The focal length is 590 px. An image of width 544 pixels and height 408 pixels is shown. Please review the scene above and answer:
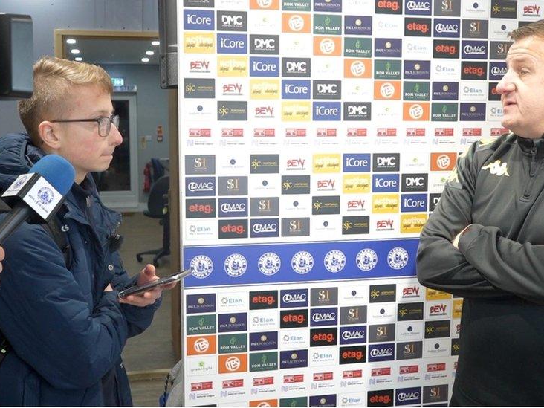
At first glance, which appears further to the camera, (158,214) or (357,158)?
(158,214)

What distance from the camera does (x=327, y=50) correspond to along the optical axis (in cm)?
237

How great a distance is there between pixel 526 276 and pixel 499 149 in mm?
450

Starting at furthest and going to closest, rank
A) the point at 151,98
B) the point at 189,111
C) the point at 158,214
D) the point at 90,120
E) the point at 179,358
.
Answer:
1. the point at 151,98
2. the point at 158,214
3. the point at 179,358
4. the point at 189,111
5. the point at 90,120

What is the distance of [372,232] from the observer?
2496 millimetres

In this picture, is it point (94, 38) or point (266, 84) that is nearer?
point (266, 84)

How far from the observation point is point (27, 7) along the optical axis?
3.92 m

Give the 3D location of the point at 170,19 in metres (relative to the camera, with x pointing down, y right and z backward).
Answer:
(-0.73, -0.40, -2.33)

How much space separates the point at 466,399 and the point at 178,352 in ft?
8.51

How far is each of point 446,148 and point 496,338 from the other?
3.55ft

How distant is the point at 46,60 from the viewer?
1.54m

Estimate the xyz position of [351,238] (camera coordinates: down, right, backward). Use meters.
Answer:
(0.14, 0.33, -2.47)

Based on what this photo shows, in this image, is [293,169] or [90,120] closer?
[90,120]

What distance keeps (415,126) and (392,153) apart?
154 millimetres

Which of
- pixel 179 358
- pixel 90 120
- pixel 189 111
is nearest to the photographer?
pixel 90 120

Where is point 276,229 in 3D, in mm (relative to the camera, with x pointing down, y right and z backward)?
(103, 20, -2402)

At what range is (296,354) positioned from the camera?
8.13 ft

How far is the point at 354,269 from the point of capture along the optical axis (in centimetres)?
249

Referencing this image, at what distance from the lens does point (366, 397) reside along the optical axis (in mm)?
2553

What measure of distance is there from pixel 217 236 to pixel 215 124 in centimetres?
44

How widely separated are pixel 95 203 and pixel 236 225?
33.8 inches

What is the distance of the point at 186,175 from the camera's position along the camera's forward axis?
2299 mm

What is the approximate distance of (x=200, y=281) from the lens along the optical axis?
7.70ft
